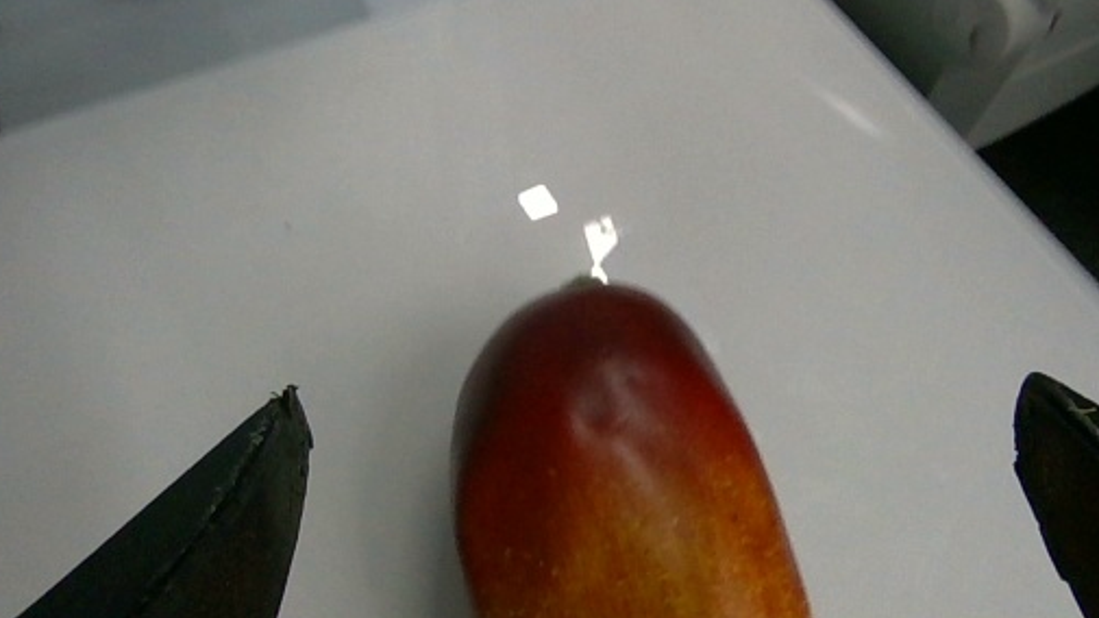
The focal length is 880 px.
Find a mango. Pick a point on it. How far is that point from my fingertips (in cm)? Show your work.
Where the fingertips would meet: at (657, 406), depth ≈ 10.0 cm
Mango: at (625, 540), depth ≈ 14.3 cm
Ahead = object depth - fingertip depth = 14.3 - 10.0 = 4.3 cm
Right of the fingertips ≈ -0.1 cm
Down from the fingertips ≈ 3.2 cm
Straight-line distance = sqrt(ahead^2 + right^2 + down^2) = sqrt(4.3^2 + (-0.1)^2 + 3.2^2) = 5.4 cm
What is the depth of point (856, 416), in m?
0.22
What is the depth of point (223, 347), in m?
0.22
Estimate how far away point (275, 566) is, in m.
0.09
